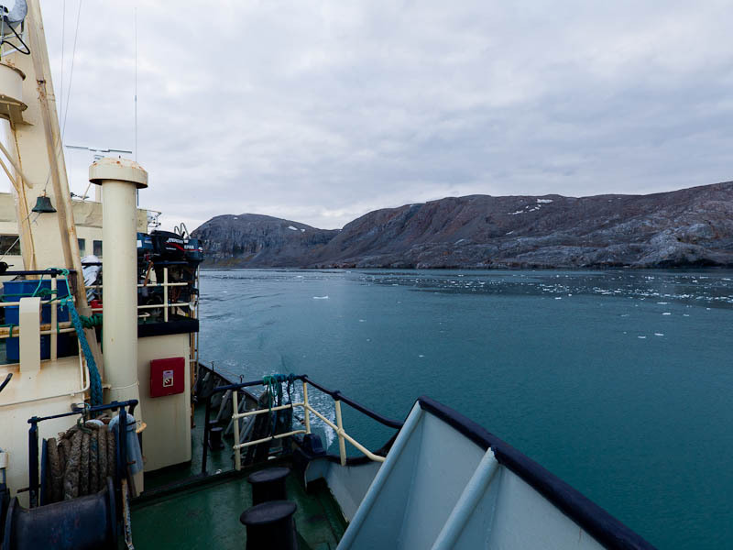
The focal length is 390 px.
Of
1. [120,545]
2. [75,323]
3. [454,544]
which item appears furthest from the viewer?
[75,323]

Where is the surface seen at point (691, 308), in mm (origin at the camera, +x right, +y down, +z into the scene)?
(34103, 3511, 40625)

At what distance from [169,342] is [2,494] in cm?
313

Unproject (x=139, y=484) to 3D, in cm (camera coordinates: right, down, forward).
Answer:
(-279, 257, 476)

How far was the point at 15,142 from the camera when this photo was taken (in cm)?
638

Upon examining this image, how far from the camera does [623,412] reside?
15.0 meters

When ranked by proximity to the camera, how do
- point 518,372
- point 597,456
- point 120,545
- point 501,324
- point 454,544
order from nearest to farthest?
point 454,544 → point 120,545 → point 597,456 → point 518,372 → point 501,324

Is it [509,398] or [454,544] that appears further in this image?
[509,398]

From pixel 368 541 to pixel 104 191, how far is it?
4770 millimetres

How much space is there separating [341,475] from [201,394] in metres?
7.82

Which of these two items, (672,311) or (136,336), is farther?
(672,311)

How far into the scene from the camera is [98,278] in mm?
8969

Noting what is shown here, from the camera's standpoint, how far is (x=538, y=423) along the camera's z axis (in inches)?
558

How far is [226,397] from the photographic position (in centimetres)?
989

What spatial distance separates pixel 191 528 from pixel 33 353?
2.94 metres

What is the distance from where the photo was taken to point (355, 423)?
14461 mm

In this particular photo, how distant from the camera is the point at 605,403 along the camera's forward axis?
15.9 m

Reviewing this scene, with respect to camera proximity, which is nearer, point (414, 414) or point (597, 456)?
point (414, 414)

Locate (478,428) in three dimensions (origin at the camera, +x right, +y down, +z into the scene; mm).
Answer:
(776, 1061, 2674)

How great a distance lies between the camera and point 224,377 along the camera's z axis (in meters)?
11.2

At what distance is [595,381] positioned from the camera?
1873 cm

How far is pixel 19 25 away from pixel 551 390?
65.5 feet

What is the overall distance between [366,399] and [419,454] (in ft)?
47.9
